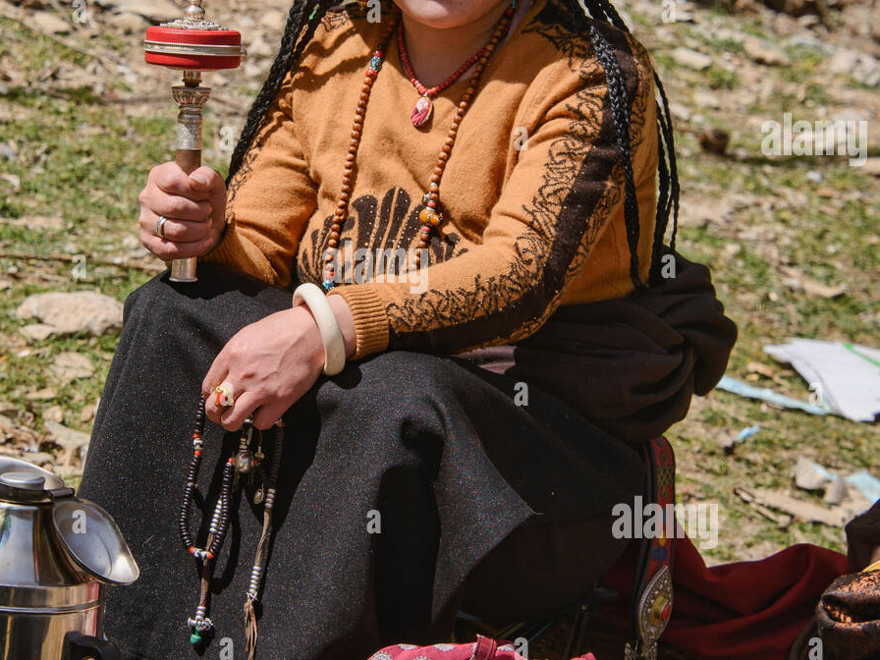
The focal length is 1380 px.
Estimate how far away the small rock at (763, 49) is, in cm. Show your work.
Edge pixels: (742, 43), (789, 62)
Actual size ≈ 32.9 cm
Size in the image = √((789 − 742)² + (62 − 43)²) = 51 px
Distance = focal length × actual size / size in the image = 1380 × 32.9 / 51 = 890.2 cm
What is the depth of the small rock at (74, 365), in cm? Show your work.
Edge pixels: (49, 368), (93, 368)
Actual size ≈ 14.4 cm
Size in the image = 93 − 49 = 44 px
Distance = focal length × actual size / size in the image = 1380 × 14.4 / 44 = 451.6 cm
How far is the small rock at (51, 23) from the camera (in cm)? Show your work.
Edge pixels: (34, 12), (68, 33)
Actual size ≈ 19.2 cm
Size in the image = √((68 − 34)² + (33 − 12)²) = 40 px
Distance = focal length × actual size / size in the image = 1380 × 19.2 / 40 = 662.4 cm
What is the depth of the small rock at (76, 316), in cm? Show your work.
Edge pixels: (15, 310), (122, 315)
Actual size ≈ 36.9 cm
Size in the image = √((122 − 15)² + (315 − 310)²) = 107 px
Distance = focal length × actual size / size in the image = 1380 × 36.9 / 107 = 475.9 cm
